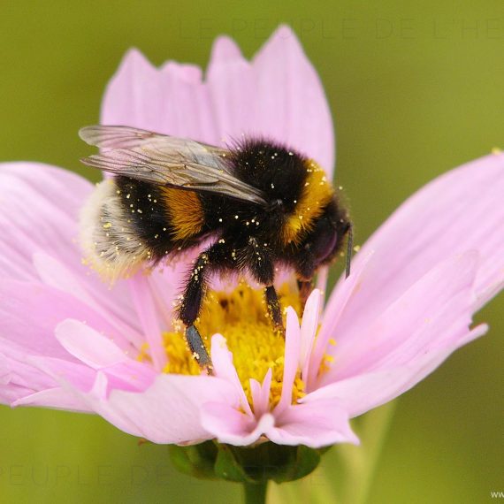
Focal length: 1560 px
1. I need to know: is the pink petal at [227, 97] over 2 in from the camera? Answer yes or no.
Yes
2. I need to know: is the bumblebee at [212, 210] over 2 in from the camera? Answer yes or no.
Yes
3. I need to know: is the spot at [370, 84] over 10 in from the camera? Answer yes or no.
No
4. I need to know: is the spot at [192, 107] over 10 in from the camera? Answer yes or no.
No
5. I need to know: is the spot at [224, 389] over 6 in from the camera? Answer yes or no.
No
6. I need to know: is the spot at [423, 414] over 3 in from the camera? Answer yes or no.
Yes
